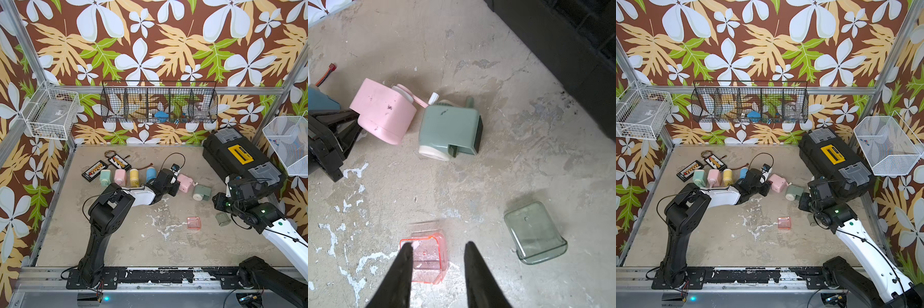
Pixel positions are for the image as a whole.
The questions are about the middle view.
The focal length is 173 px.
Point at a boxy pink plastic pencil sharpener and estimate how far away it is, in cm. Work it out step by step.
Location: (384, 112)
Edges: (359, 89), (409, 126)
Size in pixels = sqrt((409 - 359)^2 + (126 - 89)^2) = 62 px
True size: about 9.3 cm
Distance = focal length * true size / size in pixels = 173 * 9.3 / 62 = 26.0 cm
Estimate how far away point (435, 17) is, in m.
0.337
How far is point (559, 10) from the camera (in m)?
0.163
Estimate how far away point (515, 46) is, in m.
0.276
